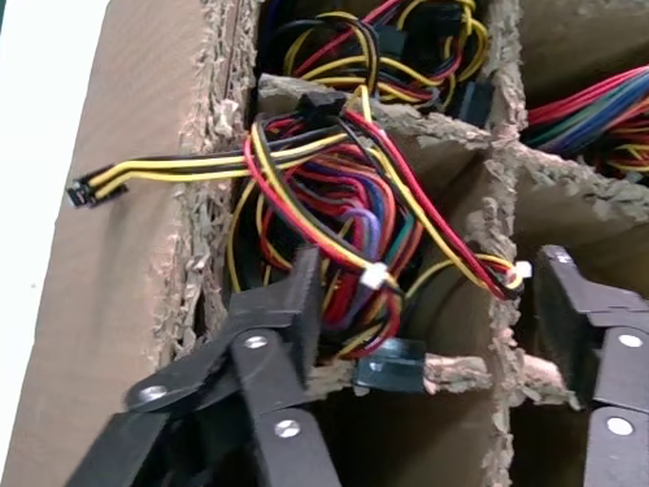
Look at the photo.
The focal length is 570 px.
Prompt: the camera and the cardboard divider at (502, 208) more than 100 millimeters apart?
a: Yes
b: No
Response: a

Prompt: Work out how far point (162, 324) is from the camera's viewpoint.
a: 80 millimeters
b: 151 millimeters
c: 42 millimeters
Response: b

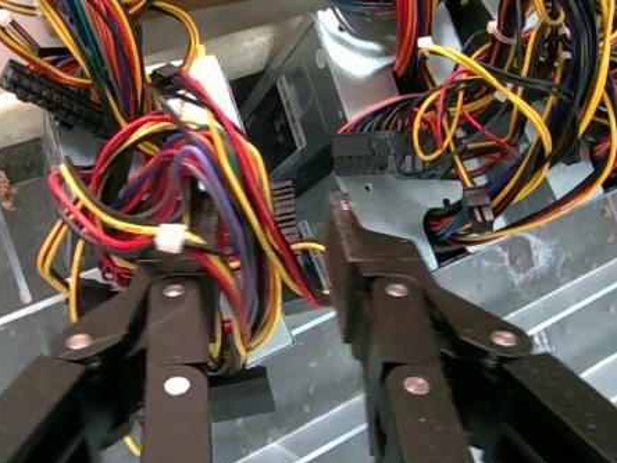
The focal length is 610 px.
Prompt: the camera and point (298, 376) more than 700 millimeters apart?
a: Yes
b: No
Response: b

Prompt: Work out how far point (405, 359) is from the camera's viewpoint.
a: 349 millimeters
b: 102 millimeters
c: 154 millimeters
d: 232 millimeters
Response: b

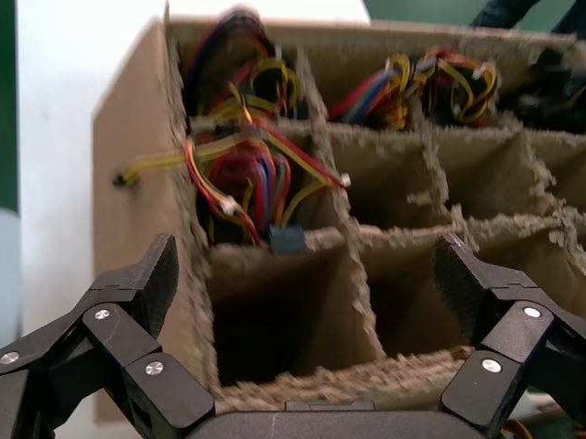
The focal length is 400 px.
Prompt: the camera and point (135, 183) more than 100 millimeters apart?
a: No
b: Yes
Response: b

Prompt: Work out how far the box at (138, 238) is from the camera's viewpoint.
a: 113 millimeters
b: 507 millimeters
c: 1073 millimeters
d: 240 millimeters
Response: d

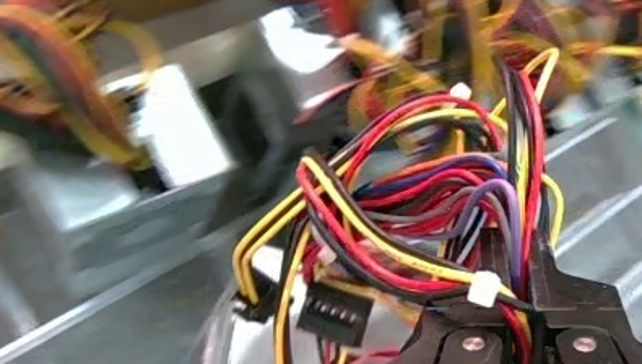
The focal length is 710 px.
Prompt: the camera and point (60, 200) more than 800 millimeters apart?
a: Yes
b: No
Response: b

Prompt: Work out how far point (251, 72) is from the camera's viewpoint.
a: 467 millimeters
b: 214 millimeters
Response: a

